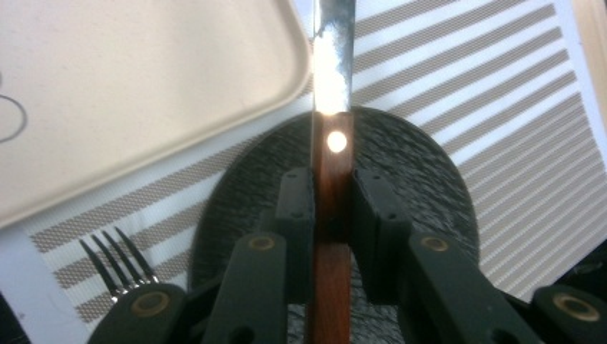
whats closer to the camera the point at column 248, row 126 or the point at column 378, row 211 The point at column 378, row 211 is the nearer one.
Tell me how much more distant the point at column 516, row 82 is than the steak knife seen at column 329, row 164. My estimate is 19.3 cm.
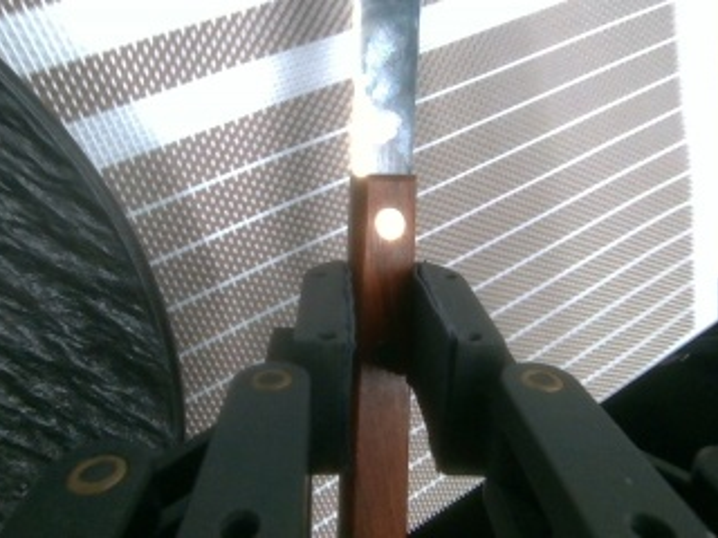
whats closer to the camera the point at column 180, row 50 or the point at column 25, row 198 The point at column 25, row 198 is the nearer one.
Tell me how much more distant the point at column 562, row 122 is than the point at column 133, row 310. My estimate is 6.7 cm.
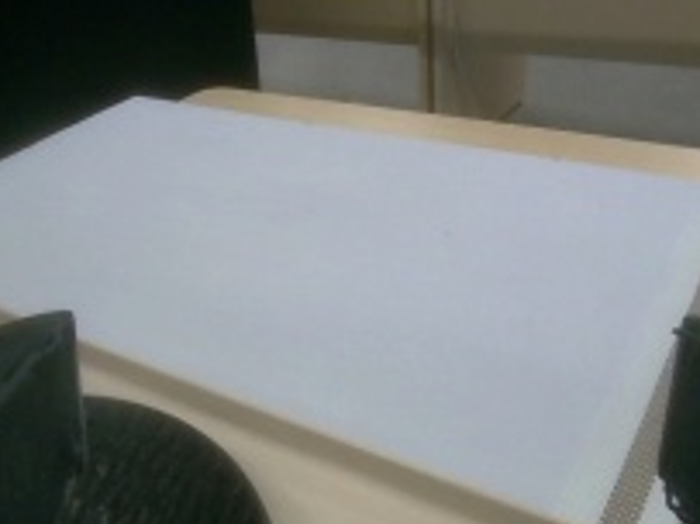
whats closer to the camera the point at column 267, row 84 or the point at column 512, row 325 The point at column 512, row 325 is the nearer one.
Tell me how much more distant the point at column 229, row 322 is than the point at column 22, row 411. My estimate is 29.4 cm.
